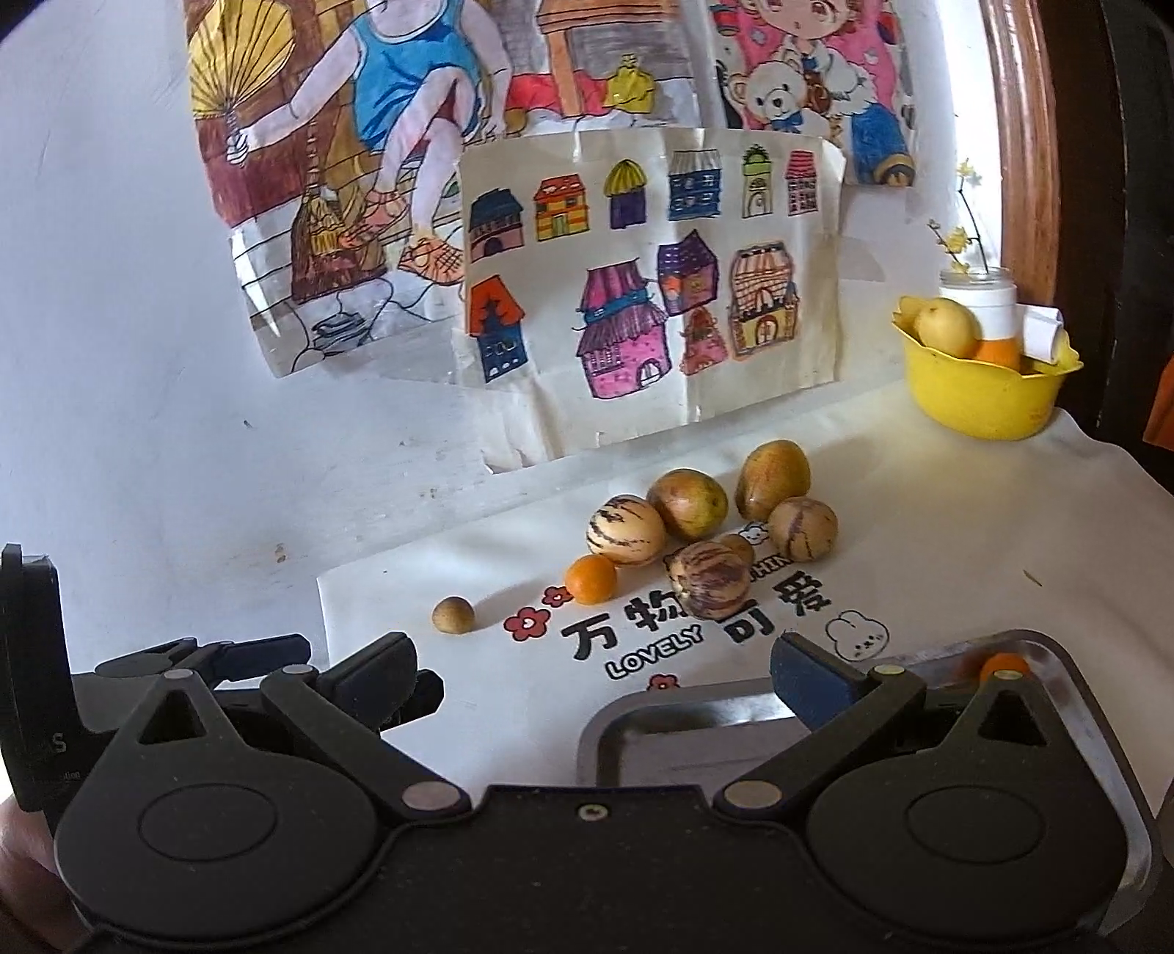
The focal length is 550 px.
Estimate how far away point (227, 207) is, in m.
0.274
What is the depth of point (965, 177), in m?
0.433
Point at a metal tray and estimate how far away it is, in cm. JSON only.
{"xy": [698, 737], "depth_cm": 28.0}
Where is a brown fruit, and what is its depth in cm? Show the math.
Pixel: (690, 501)
Edges: (670, 471), (711, 534)
Apparent size = sqrt((711 - 670)**2 + (534 - 471)**2) = 75 px
Actual size ~ 5.4 cm
Distance = focal length * actual size / apparent size = 550 * 5.4 / 75 = 39.6 cm
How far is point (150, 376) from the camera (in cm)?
31.3
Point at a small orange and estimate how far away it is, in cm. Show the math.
Pixel: (588, 577)
Edges: (565, 584), (616, 574)
Apparent size = sqrt((616 - 565)**2 + (584 - 574)**2) = 52 px
Actual size ~ 3.5 cm
Distance = focal length * actual size / apparent size = 550 * 3.5 / 52 = 37.0 cm
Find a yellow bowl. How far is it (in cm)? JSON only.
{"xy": [988, 402], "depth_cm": 40.0}
